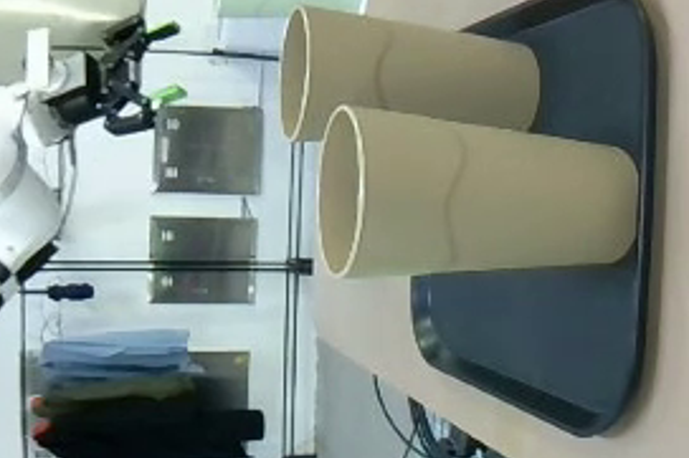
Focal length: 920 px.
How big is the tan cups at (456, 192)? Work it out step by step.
Actual size ≈ 17.1 cm
Endpoints: (317, 192), (637, 192)
Size in the image = 637 − 317 = 320 px
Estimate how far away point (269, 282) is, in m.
4.429
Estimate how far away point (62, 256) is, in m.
4.162
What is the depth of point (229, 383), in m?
4.381
